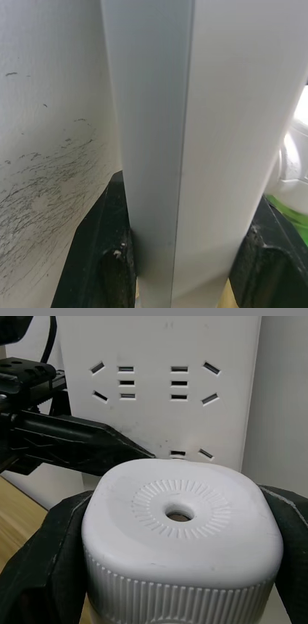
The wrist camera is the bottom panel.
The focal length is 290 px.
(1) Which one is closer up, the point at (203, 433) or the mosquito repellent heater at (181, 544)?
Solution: mosquito repellent heater at (181, 544)
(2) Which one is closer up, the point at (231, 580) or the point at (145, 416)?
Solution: point at (231, 580)
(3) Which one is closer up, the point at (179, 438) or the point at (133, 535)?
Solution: point at (133, 535)
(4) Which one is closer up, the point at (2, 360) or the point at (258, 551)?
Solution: point at (258, 551)
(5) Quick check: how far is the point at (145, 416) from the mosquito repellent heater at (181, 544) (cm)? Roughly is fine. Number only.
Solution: 7
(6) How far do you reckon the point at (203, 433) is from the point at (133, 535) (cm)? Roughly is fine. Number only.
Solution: 7
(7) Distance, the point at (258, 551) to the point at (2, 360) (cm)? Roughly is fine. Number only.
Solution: 16
